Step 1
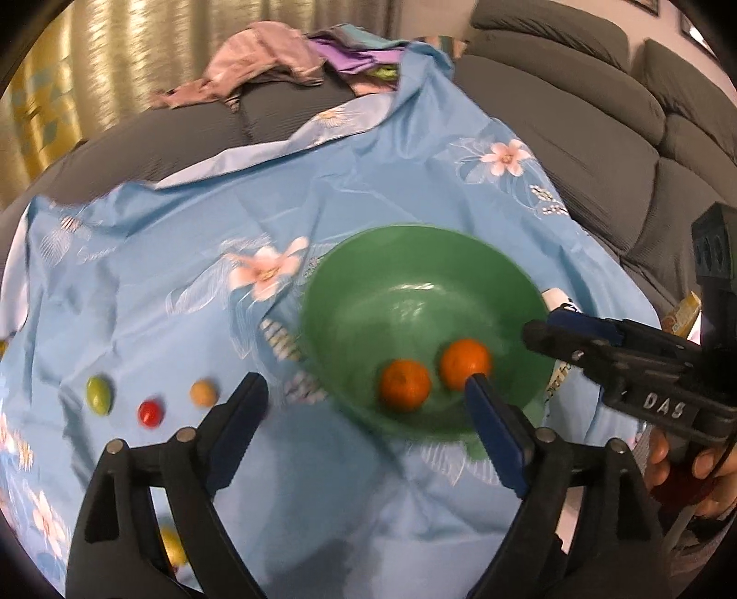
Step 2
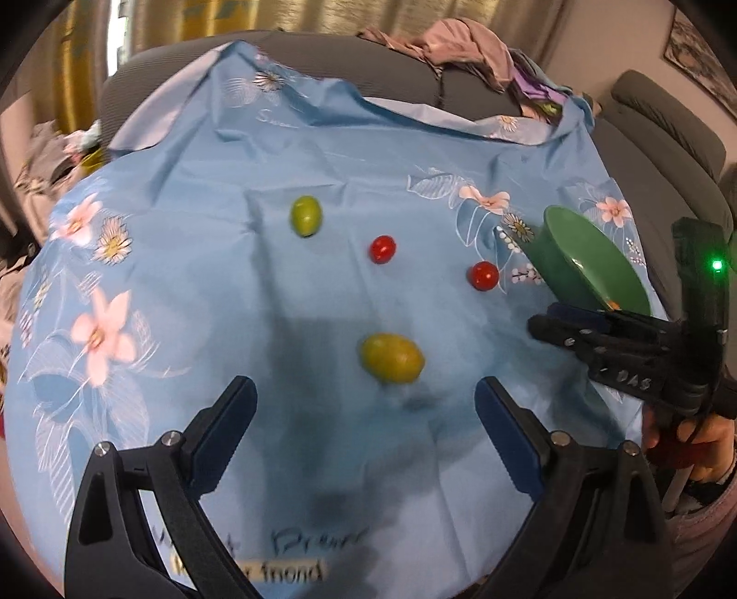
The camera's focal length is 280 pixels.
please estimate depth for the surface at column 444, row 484 Around 0.144 m
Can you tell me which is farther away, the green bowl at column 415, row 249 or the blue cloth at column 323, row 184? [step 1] The blue cloth
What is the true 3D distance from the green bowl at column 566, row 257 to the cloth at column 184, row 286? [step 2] Around 0.358 m
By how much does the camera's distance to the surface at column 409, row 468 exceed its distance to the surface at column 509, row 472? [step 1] Around 0.126 m
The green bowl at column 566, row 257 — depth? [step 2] Around 0.232 m
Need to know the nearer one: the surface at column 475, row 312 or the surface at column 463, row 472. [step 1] The surface at column 463, row 472
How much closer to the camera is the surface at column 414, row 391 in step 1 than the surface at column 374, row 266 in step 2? 0.064 m
